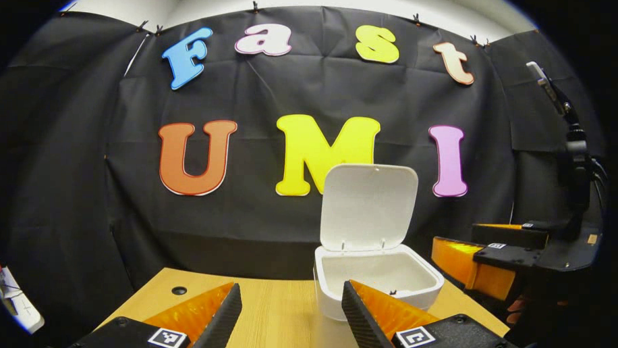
[request] From the camera's point of view, how much farther is pixel (x=174, y=192) than pixel (x=374, y=329)? Give it in centimeters.
[reply] 59.0
[request] From the camera's point of view, how much farther is pixel (x=244, y=184) than pixel (x=349, y=203)? Give it in centimeters.
[reply] 32.7
[request] What's the depth to pixel (x=419, y=126)? Give it in centimeters.
[reply] 72.5
[request] What is the depth value of pixel (x=343, y=109)? Give it in centimeters.
[reply] 73.5
[request] At what distance from the camera does pixel (x=214, y=155) appear? Give it in centimeters.
[reply] 67.0
[request] Tell me the distance between pixel (x=214, y=155) and pixel (x=419, y=126). Give it in centimeters.
[reply] 74.3
